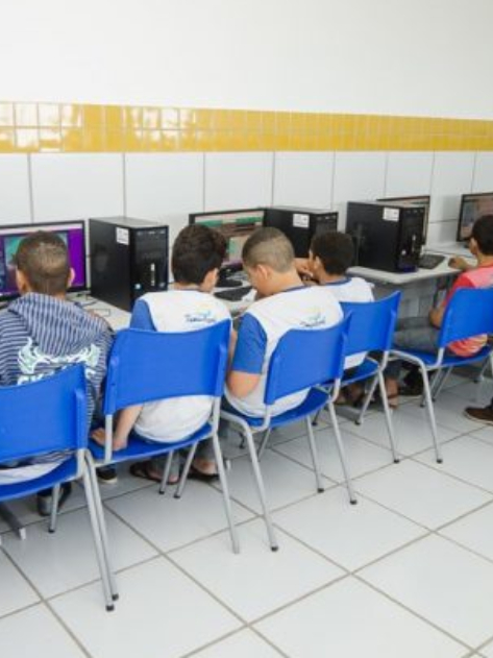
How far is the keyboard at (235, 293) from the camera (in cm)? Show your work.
Edges: (214, 295), (252, 289)
Physical size ≈ 17.8 cm
Size in pixels = √((252 - 214)² + (295 - 289)²) = 38 px
Focal length ≈ 690 px
Depth = focal length · physical size / size in pixels = 690 · 17.8 / 38 = 323.2 cm
